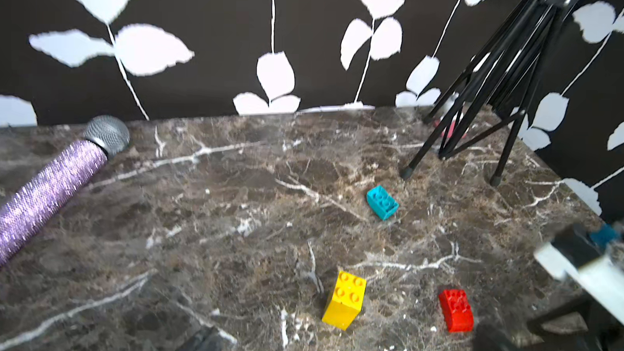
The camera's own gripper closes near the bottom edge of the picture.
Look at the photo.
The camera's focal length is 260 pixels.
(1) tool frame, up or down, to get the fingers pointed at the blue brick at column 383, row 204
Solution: down
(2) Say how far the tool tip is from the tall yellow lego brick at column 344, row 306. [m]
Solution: 0.188
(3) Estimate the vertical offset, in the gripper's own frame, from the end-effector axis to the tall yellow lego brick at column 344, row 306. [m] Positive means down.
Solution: 0.137
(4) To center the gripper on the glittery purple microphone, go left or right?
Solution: left
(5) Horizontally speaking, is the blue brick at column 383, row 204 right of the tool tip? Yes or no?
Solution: yes
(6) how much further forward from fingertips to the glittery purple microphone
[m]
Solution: 0.238
